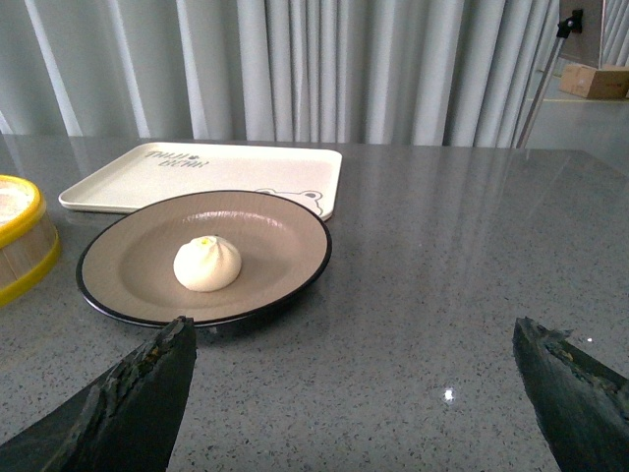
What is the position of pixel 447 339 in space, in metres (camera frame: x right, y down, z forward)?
(0.110, 0.082, 0.322)

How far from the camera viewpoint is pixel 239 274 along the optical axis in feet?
1.198

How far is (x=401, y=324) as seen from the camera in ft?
1.110

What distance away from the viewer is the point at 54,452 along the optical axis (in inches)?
2.27

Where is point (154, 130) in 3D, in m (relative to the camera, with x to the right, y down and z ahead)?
(-0.331, -0.229, 0.806)

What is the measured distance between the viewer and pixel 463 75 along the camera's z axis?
2.373 feet

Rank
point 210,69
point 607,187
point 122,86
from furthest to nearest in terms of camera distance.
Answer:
point 122,86 → point 210,69 → point 607,187

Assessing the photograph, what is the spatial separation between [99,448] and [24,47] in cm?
97.7

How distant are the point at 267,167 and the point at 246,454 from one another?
0.492 metres

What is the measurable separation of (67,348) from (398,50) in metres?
0.672

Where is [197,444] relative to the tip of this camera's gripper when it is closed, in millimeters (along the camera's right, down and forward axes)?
(-82, 106, 143)

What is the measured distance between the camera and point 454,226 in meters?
0.489

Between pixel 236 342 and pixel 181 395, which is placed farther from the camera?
pixel 236 342

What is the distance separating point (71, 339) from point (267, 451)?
0.197m

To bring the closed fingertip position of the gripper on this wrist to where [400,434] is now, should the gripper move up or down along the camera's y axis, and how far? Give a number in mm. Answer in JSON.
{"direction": "down", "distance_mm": 102}

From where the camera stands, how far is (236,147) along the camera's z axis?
71.0 cm

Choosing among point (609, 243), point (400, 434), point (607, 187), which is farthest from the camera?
point (607, 187)

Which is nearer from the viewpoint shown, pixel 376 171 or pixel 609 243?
pixel 609 243

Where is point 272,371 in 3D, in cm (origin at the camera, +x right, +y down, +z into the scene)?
(-3.2, 9.8, 29.3)

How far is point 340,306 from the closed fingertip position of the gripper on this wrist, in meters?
0.262

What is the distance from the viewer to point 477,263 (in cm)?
42.0

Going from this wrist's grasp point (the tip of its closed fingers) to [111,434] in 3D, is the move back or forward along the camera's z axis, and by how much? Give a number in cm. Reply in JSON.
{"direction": "back", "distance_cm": 3.5}

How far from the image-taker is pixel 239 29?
69.0cm

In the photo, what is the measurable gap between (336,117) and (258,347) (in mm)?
567

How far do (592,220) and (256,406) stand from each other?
0.483 m

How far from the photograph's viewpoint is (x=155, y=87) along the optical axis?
2.513ft
